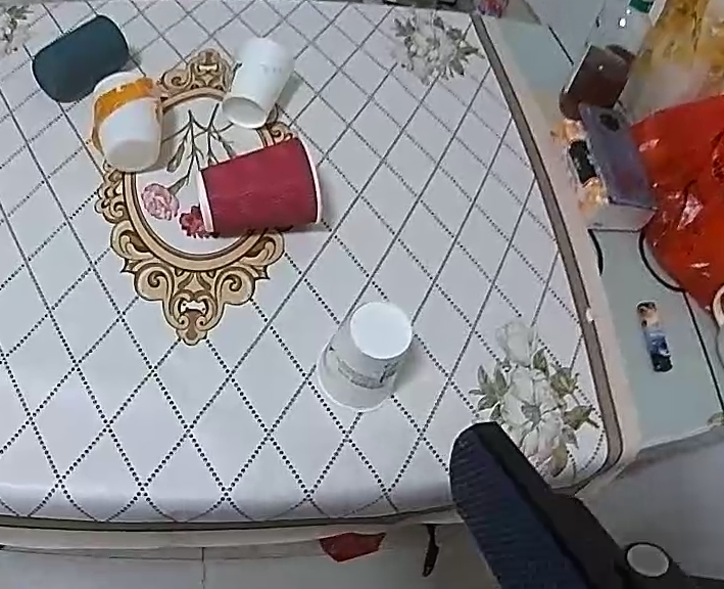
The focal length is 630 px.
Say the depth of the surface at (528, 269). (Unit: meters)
About 0.689 meters.
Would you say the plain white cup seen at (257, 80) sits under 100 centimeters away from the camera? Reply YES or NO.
YES.
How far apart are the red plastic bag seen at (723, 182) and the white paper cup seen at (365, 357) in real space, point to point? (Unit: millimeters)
About 489 millimeters.
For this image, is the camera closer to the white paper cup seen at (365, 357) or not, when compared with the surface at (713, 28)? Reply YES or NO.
YES.
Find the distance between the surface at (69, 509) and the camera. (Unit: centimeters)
About 45.7 centimeters.
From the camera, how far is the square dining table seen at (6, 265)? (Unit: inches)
About 21.4 inches.
